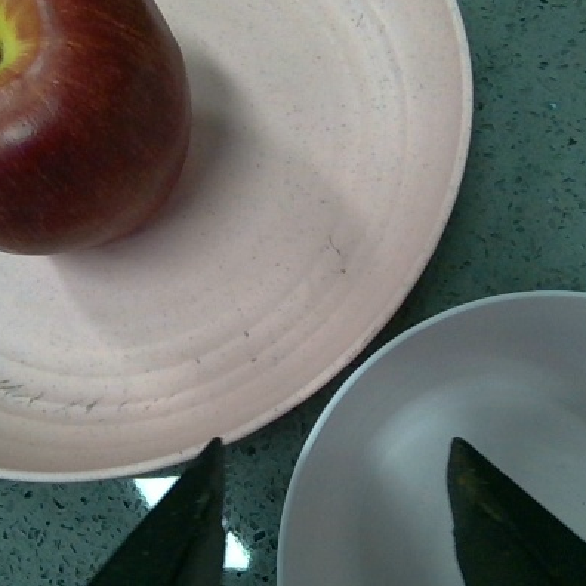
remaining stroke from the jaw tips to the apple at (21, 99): 0.053 metres
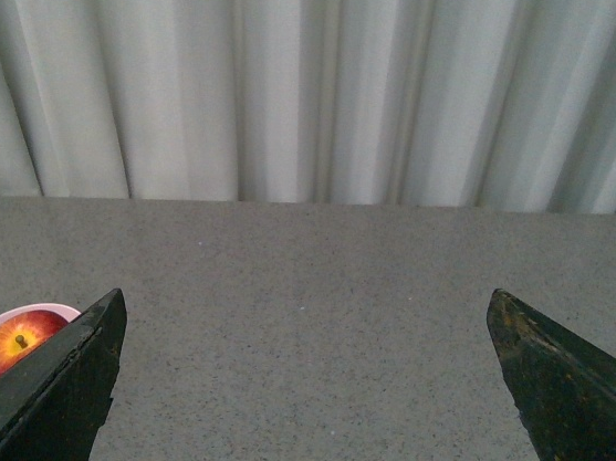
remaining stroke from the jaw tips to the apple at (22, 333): 0.183 metres
